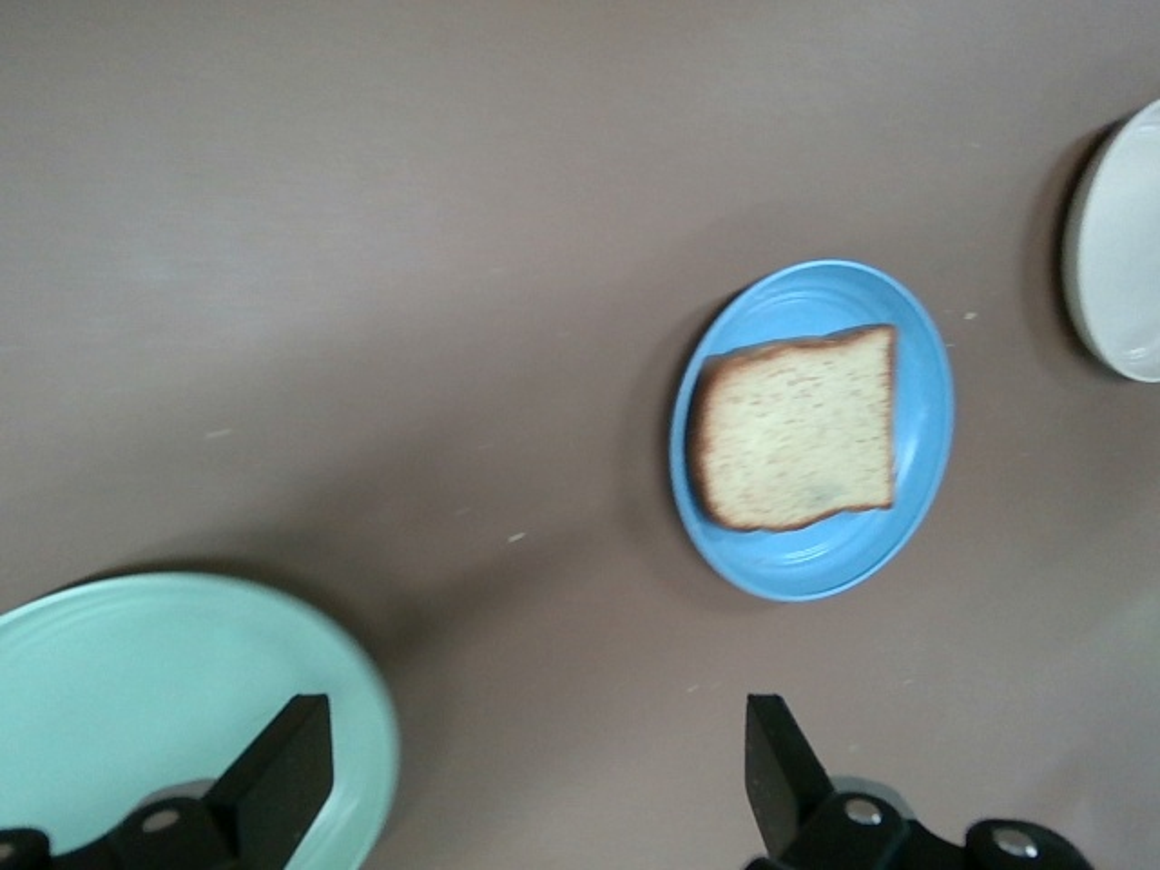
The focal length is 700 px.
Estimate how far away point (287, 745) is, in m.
0.128
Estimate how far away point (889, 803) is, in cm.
10.6
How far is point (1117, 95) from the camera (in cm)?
48.7
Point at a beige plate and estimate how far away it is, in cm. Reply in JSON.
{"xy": [1121, 245], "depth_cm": 50.4}
